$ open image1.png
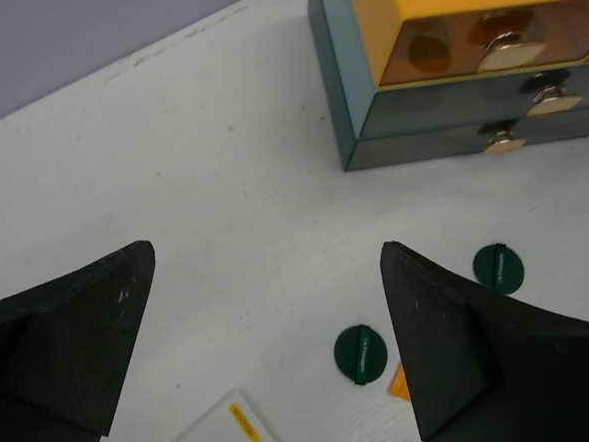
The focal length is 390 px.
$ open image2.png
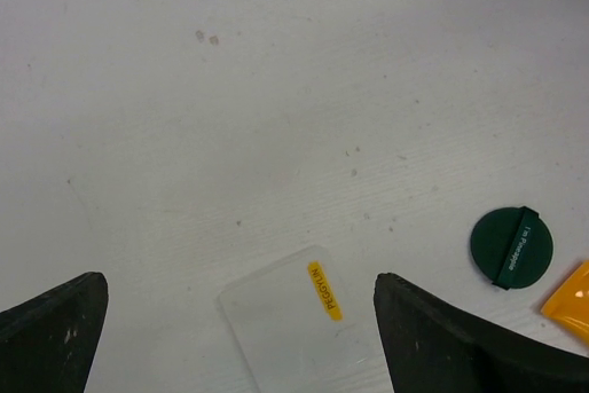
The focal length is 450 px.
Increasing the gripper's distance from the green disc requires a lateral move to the left.
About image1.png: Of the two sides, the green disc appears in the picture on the right.
